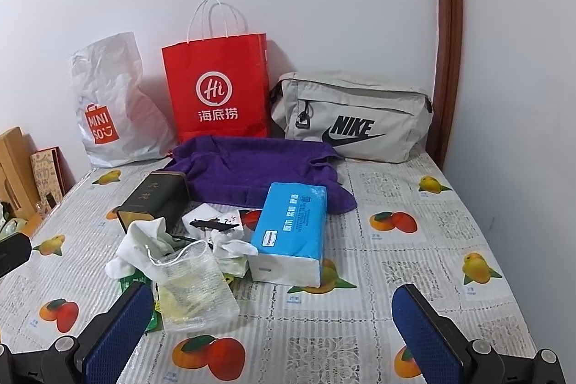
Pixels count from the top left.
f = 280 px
Q: Which sits in front relative to the camera, the blue tissue pack or the purple towel?
A: the blue tissue pack
Q: Can I get the width of the blue tissue pack? [m]
A: about 0.087 meters
